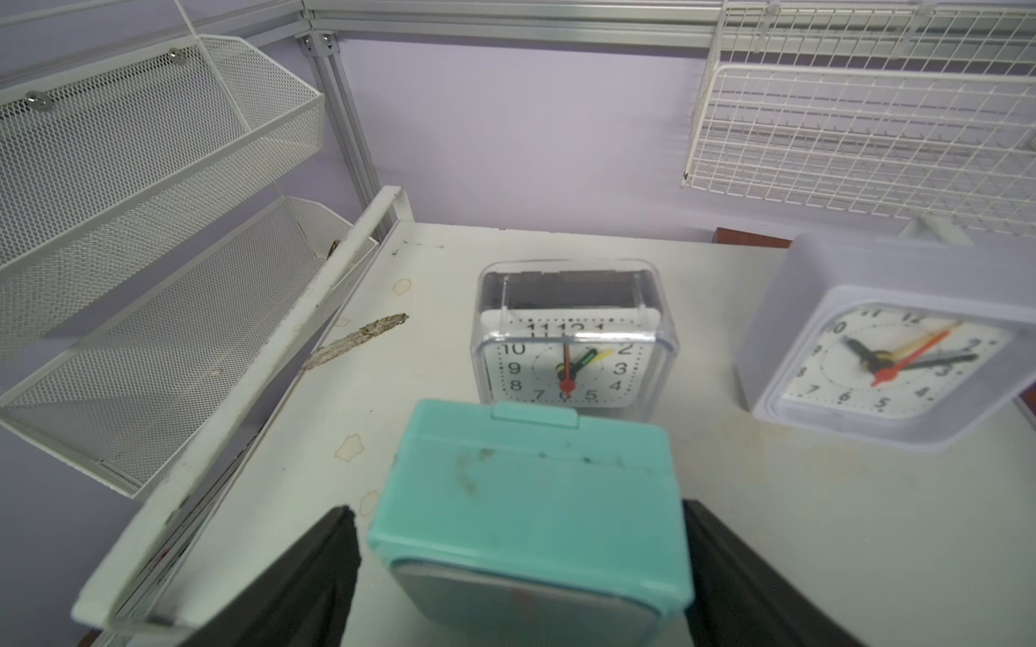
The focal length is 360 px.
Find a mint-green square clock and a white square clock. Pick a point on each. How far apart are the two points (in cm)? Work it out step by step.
Mint-green square clock: at (533, 503), depth ~ 6.8 cm
White square clock: at (891, 359), depth ~ 11.3 cm
Offset across the image ~ 11.7 cm
Depth offset = 11.3 - 6.8 = 4.5 cm
Straight-line distance = sqrt(offset across the image**2 + depth offset**2) = sqrt(11.7**2 + 4.5**2) = 12.5 cm
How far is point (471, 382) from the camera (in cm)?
15.8
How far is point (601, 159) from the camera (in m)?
0.47
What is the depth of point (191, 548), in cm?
12.1
